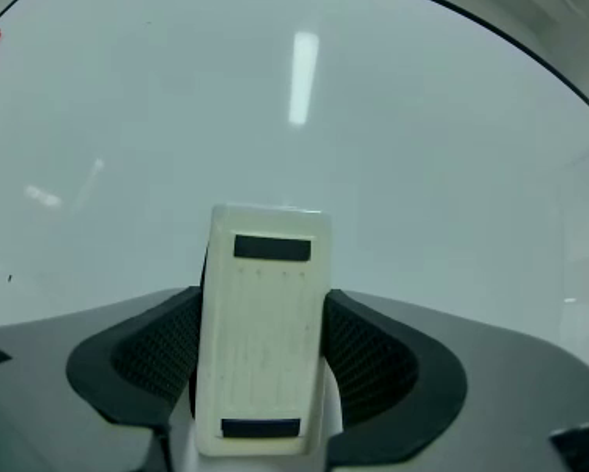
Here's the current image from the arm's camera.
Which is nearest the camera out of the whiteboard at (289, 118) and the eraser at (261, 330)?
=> eraser
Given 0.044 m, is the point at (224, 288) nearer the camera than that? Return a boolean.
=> False
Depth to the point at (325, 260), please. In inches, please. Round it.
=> 4
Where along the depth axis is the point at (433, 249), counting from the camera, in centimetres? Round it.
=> 14
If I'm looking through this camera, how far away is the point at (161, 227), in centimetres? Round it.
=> 12
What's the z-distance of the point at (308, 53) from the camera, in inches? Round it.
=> 6
